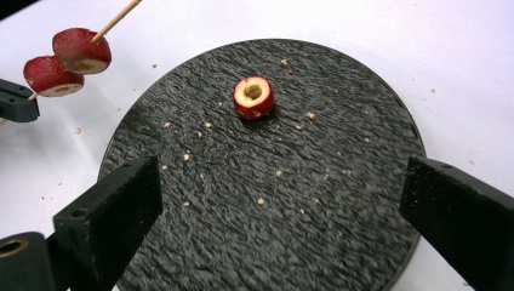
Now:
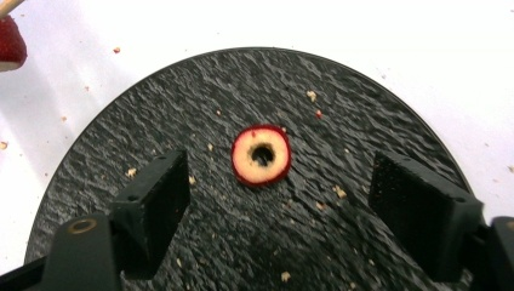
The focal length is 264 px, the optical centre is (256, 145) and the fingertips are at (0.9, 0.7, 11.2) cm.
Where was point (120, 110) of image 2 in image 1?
[157, 88]
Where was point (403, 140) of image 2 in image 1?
[347, 75]
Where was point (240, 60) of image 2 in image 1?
[236, 49]
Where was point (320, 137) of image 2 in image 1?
[293, 85]
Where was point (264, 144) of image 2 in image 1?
[253, 85]
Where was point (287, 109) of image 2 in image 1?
[269, 74]
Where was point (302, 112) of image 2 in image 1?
[279, 73]
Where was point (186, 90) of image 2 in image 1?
[200, 71]
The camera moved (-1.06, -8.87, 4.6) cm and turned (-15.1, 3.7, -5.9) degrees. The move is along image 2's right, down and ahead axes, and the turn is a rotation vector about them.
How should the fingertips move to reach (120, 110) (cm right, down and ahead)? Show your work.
Match in image 1: (157, 88)
Lens distortion: small
Without the rotation = (157, 88) rotated by (15.1, -3.7, 5.9) degrees = (136, -7)
Disparity in y = -7 - 110 = -117 px
Pixels from centre = -7 - 145 = -152 px
Depth = (focal length · move down - pixels from centre · move ahead) / disparity = (264 · (-8.87) - (-152) · 4.6) / (-117) = (-2341.68 - (-699.2)) / (-117) = -1642.48 / (-117) = 14.0 cm
Right of the camera = (x - centre x) · depth / focal length = (120 - 256) · 14.0 / 264 = -7.2 cm
Down from the camera = (y - centre y) · depth / focal length = (110 - 145) · 14.0 / 264 = -1.9 cm
Offset = (right, down, depth) - fingertips = (-7.2, -1.9, 14.0) - (0.9, 0.7, 11.2) = (-8.1, -2.6, 2.8) cm
Is that point where the fingertips would close? no
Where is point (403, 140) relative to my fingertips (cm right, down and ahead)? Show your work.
Match in image 1: (347, 75)
Lens distortion: small
Without the rotation = (347, 75) rotated by (15.1, -3.7, 5.9) degrees = (348, 6)
Disparity in y = 6 - 140 = -134 px
Pixels from centre = 6 - 145 = -139 px
Depth = (focal length · move down - pixels from centre · move ahead) / disparity = (264 · (-8.87) - (-139) · 4.6) / (-134) = (-2341.68 - (-639.4)) / (-134) = -1702.28 / (-134) = 12.7 cm
Right of the camera = (x - centre x) · depth / focal length = (403 - 256) · 12.7 / 264 = 7.1 cm
Down from the camera = (y - centre y) · depth / focal length = (140 - 145) · 12.7 / 264 = -0.2 cm
Offset = (right, down, depth) - fingertips = (7.1, -0.2, 12.7) - (0.9, 0.7, 11.2) = (6.2, -0.9, 1.5) cm
Is that point where the fingertips would close? no
